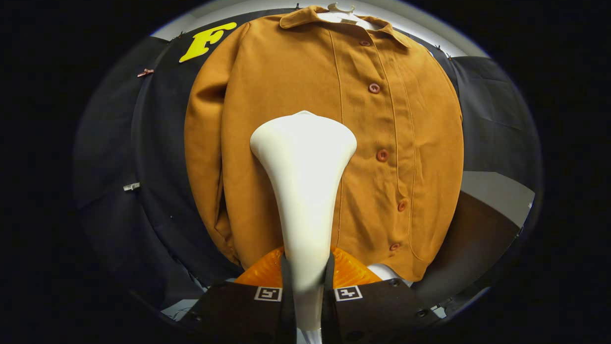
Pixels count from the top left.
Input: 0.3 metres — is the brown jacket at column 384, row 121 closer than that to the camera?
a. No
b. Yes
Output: b
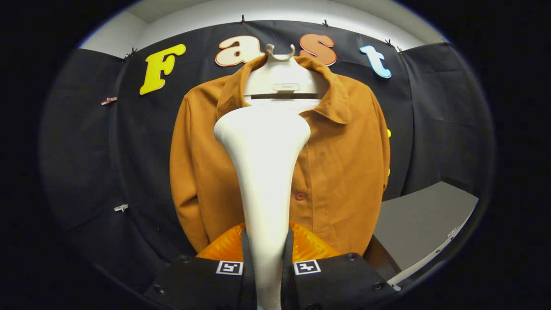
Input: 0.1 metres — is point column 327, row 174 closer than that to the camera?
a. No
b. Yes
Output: a
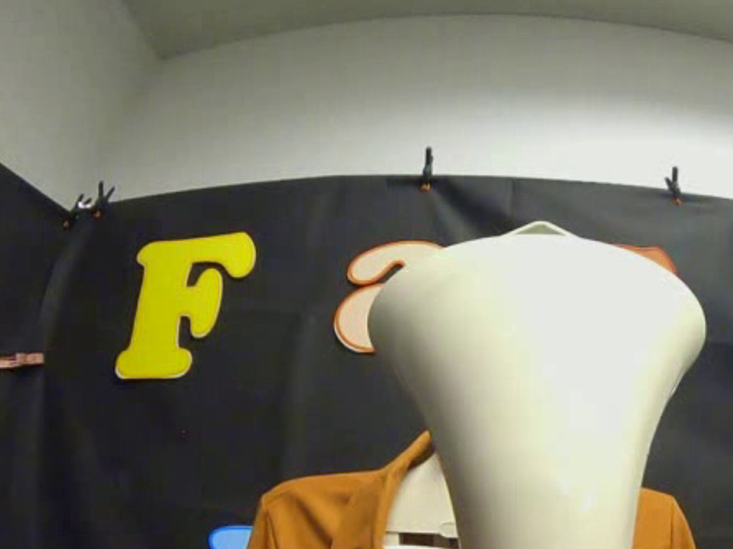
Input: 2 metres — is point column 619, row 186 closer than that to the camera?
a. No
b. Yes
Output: b
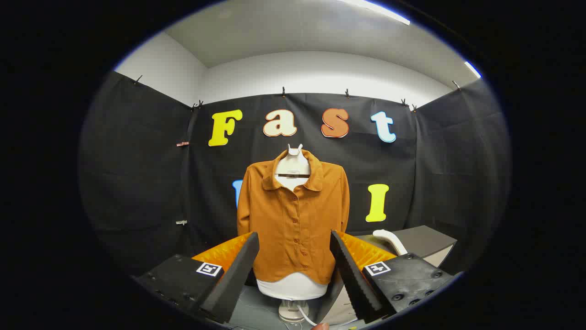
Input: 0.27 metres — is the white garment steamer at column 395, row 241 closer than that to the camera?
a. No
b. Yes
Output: a
